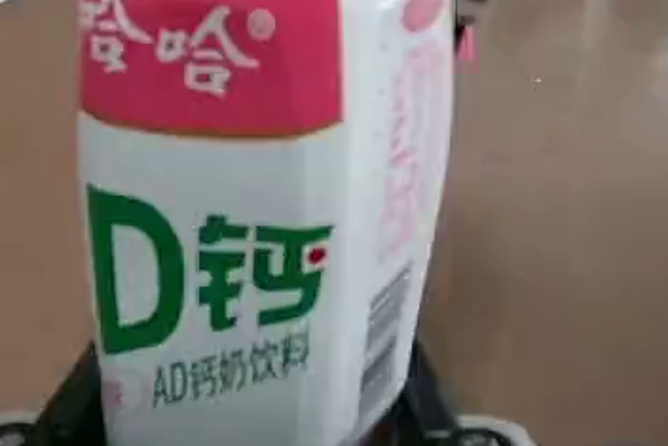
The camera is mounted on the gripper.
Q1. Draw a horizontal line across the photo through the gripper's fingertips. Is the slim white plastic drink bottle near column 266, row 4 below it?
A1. no

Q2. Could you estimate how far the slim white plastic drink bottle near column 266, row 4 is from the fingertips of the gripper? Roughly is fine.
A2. 10 centimetres

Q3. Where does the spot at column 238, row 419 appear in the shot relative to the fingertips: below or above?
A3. below

